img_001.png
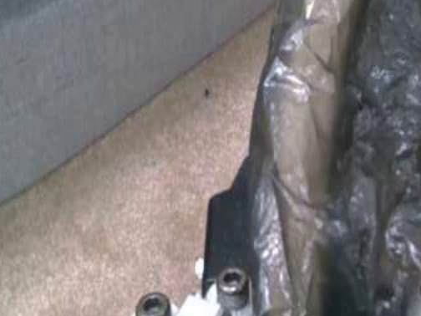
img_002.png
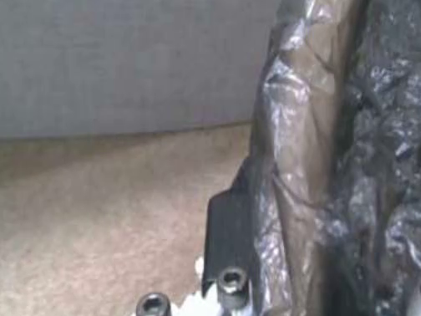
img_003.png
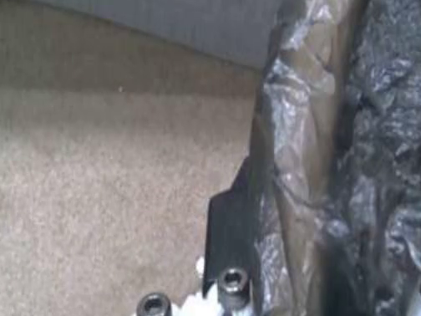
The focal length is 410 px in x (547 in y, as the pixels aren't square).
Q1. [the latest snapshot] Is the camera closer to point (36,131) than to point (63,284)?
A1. No

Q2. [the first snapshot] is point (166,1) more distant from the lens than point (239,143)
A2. No

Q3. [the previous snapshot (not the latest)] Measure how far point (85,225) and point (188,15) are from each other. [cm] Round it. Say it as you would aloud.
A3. Twenty-two centimetres

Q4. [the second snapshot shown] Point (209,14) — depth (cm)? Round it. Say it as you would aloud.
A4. Forty-four centimetres

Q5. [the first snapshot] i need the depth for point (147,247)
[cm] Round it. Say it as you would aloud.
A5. Forty-five centimetres

